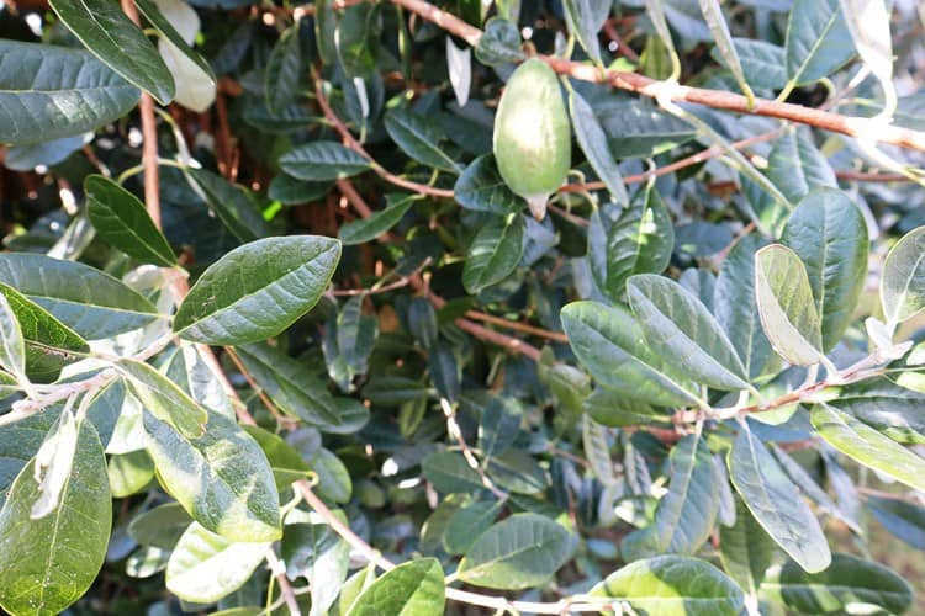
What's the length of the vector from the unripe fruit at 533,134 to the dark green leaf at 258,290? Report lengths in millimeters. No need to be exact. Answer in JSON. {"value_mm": 105}
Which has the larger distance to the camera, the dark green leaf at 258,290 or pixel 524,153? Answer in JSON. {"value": "pixel 524,153"}
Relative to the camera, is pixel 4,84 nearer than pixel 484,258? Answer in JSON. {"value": true}
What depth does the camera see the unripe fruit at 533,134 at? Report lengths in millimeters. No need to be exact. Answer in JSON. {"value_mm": 277}
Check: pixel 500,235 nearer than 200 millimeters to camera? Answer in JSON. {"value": false}
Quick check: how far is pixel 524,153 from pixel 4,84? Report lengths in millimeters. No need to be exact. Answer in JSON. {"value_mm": 166}
